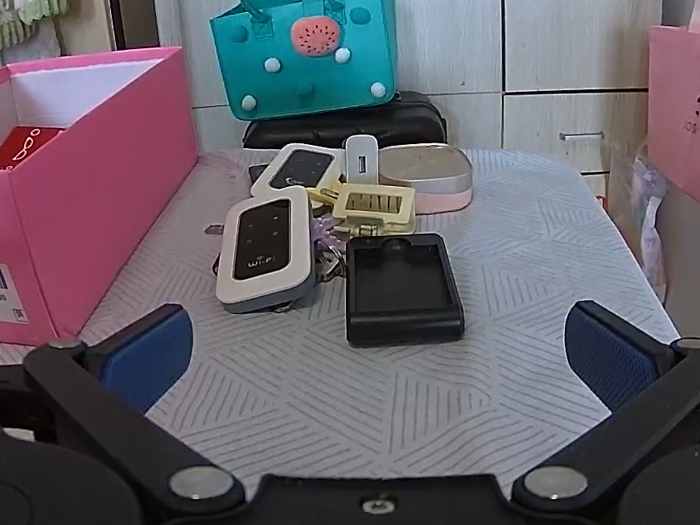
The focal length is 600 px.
**Question:** If the picture were gradually cropped from its left side, which of the flat black rectangular charger cradle or the black face marked Wi-Fi would survive longer?
**Answer:** the flat black rectangular charger cradle

**Question:** Working rightmost-first in the camera view, which should be grasped before the other, the black face marked Wi-Fi or the flat black rectangular charger cradle?
**Answer:** the flat black rectangular charger cradle

**Question:** If a banner gradually covered the image from the top down, which of the flat black rectangular charger cradle or the teal felt handbag would be hidden first?
**Answer:** the teal felt handbag

**Question:** Sorting by position in the frame with the lowest in the image listed first, which of the cream plastic hair clip or the flat black rectangular charger cradle comes first?
**Answer:** the flat black rectangular charger cradle

